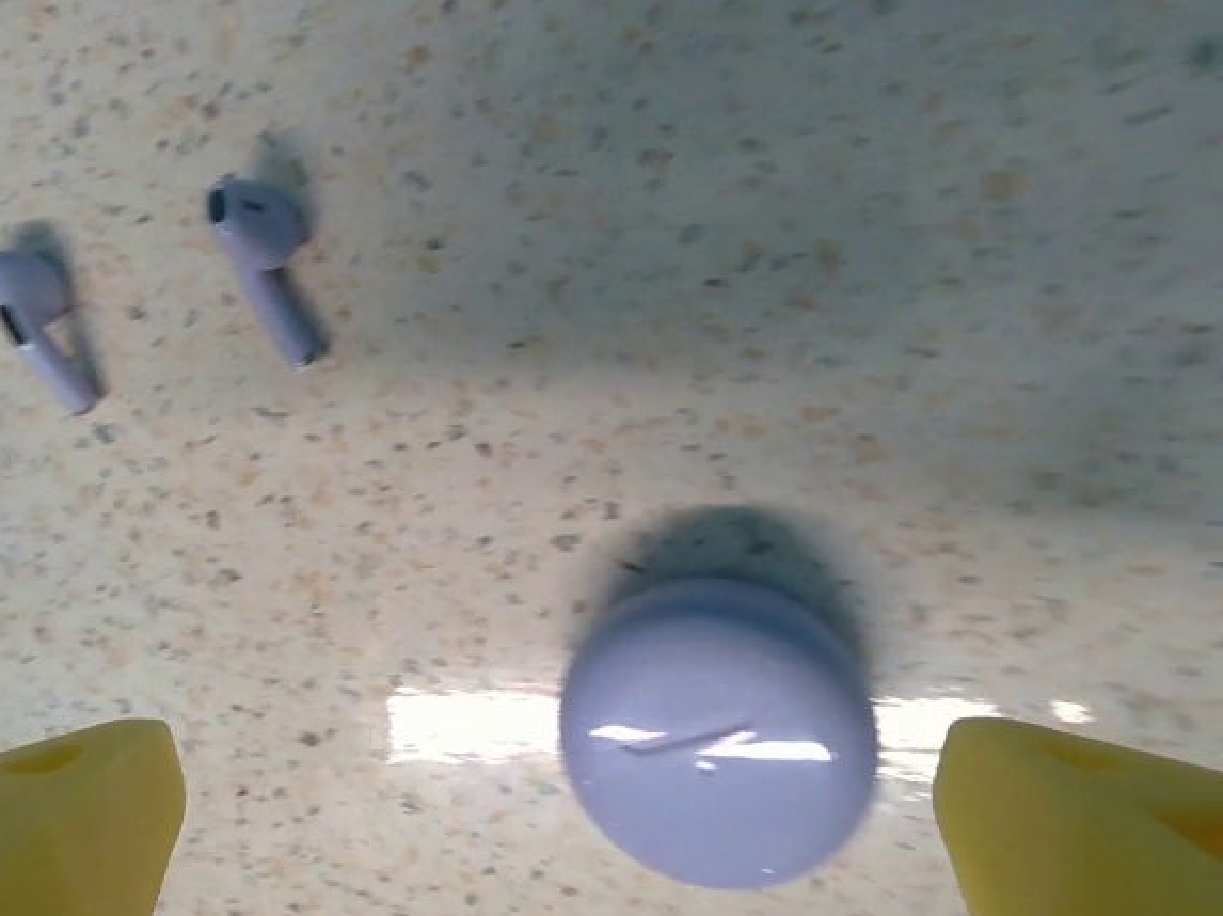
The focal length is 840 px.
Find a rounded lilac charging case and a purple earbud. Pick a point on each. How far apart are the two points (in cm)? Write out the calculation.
Rounded lilac charging case: pixel (718, 731), depth: about 12.4 cm
Purple earbud: pixel (257, 227), depth: about 13.5 cm
Offset across the image: about 10.6 cm
Depth offset = 13.5 - 12.4 = 1.1 cm
Distance = sqrt(offset across the image^2 + depth offset^2) = sqrt(10.6^2 + 1.1^2) = 10.7 cm
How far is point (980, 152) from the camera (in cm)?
11.4
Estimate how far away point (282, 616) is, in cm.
16.4
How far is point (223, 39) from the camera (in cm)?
14.3
